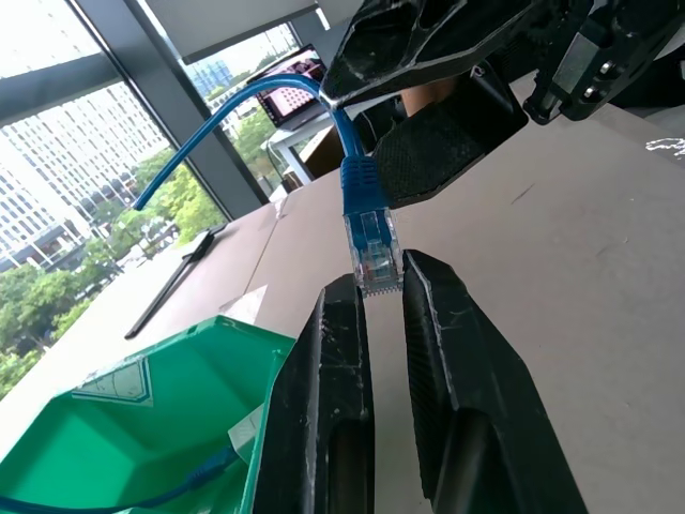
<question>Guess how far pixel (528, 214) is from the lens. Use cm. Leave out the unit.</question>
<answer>29.9</answer>
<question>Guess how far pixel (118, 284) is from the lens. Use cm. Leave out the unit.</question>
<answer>74.6</answer>
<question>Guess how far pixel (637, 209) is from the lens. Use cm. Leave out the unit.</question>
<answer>24.8</answer>
